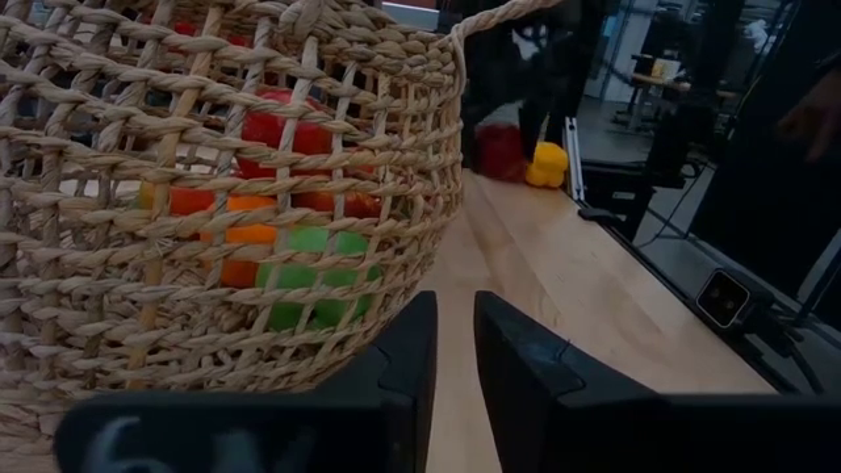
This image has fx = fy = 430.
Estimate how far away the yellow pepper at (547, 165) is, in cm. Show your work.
True size ~ 5.5 cm
Edges: (534, 161), (565, 171)
Size in pixels = sqrt((565 - 534)**2 + (171 - 161)**2) = 33 px
Depth = focal length * true size / size in pixels = 430 * 5.5 / 33 = 71.7 cm
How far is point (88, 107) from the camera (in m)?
0.176
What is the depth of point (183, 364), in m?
0.207
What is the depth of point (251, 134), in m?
0.194
